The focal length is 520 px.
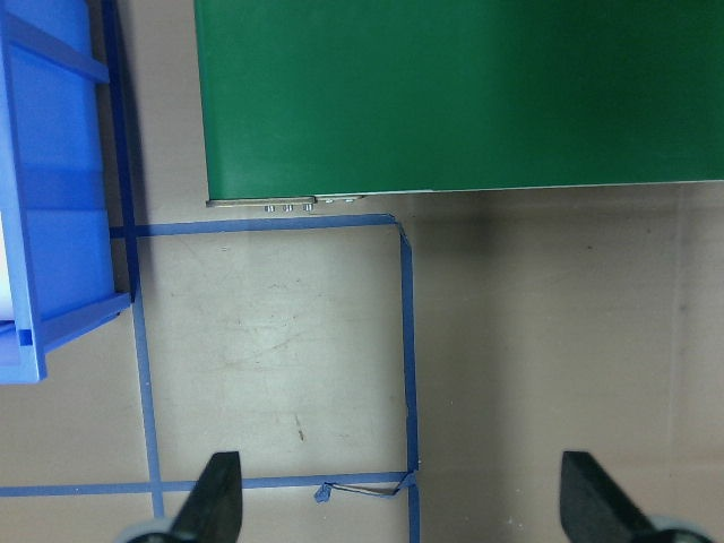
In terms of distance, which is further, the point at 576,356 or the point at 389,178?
the point at 576,356

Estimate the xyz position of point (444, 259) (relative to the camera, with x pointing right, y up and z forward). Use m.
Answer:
(0.069, 0.012, 0.461)

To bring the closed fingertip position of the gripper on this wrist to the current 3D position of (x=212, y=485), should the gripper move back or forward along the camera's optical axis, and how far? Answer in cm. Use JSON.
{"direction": "back", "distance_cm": 3.6}

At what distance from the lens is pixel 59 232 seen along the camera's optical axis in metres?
0.38

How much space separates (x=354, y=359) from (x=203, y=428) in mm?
154

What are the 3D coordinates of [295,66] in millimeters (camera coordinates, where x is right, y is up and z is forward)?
(-49, 147, 371)

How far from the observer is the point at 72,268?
394 mm

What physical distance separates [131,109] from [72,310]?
176 mm

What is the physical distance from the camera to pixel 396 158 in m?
0.38

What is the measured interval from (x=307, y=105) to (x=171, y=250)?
18.3cm

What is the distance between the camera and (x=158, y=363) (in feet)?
1.55

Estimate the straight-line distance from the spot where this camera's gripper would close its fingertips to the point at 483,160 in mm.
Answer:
271

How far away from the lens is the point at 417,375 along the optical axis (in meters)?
0.47

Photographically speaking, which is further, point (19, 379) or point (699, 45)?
point (699, 45)

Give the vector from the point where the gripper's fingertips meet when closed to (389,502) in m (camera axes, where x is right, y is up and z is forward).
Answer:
(0.011, -0.157, 0.331)

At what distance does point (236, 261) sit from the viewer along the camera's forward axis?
0.46m

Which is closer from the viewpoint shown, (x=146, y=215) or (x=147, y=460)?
(x=146, y=215)

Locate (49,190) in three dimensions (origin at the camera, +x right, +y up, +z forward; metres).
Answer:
(-0.220, 0.058, 0.364)

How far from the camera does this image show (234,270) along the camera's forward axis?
0.46 meters

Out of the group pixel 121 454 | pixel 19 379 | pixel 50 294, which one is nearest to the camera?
pixel 19 379

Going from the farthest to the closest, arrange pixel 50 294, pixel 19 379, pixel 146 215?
1. pixel 146 215
2. pixel 50 294
3. pixel 19 379

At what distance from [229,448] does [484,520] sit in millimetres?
249

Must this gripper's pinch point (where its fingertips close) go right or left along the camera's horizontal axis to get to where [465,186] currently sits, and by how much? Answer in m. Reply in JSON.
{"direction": "right", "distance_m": 0.061}

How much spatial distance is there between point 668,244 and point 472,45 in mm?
250

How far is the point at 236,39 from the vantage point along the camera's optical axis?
368mm

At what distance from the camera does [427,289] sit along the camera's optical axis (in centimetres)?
46.5

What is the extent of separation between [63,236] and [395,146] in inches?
9.86
